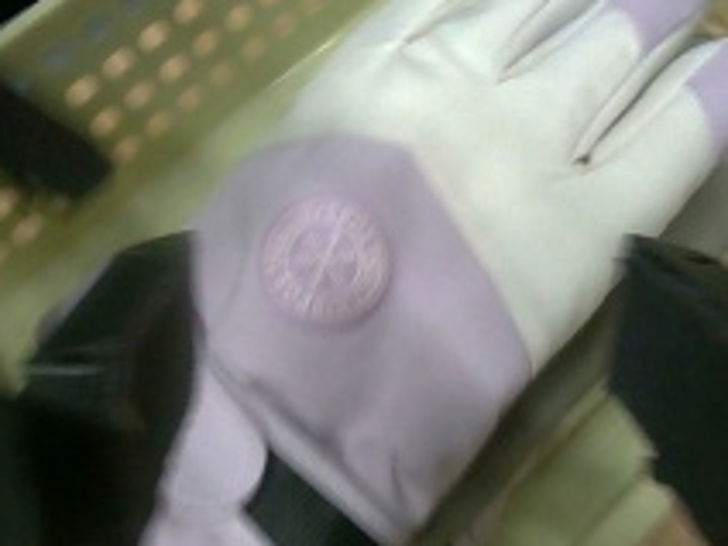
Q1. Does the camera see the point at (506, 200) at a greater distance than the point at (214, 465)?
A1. yep

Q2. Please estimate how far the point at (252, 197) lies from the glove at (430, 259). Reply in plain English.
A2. That's roughly 43 millimeters.

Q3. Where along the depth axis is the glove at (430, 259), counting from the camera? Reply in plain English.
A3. Approximately 163 millimeters.

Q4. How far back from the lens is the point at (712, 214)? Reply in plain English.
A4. I'd estimate 195 millimeters.

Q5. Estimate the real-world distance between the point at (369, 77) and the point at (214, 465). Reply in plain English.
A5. About 95 millimeters, straight-line.

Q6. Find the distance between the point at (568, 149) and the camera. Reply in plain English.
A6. Depth: 173 millimeters.

